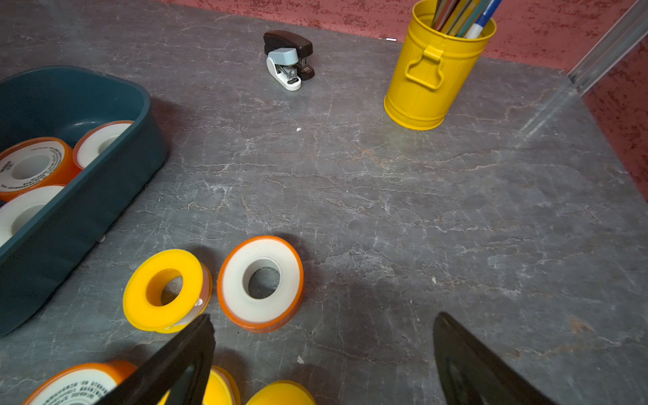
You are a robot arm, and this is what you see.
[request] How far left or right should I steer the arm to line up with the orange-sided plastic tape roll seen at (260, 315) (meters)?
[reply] Approximately 0.047 meters to the left.
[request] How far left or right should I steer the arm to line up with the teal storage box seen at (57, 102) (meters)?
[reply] Approximately 0.307 meters to the left.
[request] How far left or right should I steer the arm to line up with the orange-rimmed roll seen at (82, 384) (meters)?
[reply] Approximately 0.156 meters to the left.
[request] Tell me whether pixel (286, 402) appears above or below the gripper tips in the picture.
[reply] Pixel (286, 402) appears below the gripper tips in the picture.
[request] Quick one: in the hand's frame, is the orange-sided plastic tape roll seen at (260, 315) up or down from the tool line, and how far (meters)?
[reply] Move 0.065 meters down.
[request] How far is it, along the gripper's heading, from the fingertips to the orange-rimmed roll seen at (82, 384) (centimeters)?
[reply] About 1.8 centimeters.
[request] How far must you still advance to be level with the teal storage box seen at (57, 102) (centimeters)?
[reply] 21.7 centimeters or so.
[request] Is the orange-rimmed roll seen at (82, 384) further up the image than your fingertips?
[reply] No.
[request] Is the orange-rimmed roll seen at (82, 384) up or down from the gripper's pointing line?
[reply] Go down.
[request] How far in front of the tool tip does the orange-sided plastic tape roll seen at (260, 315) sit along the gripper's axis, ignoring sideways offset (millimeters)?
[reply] Roughly 56 millimeters ahead of the tips.
